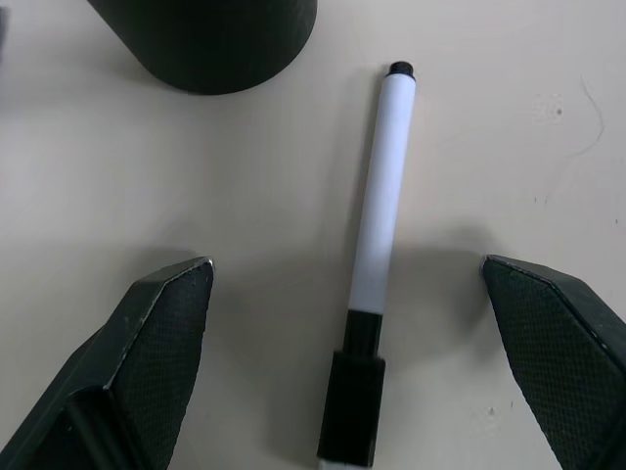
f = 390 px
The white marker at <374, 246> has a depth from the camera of ten centimetres.
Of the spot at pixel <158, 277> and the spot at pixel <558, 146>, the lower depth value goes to the spot at pixel <158, 277>.
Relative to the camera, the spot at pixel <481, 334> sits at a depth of ten centimetres.
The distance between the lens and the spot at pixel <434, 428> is ten centimetres.
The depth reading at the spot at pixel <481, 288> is ten centimetres.
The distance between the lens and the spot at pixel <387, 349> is ten centimetres.
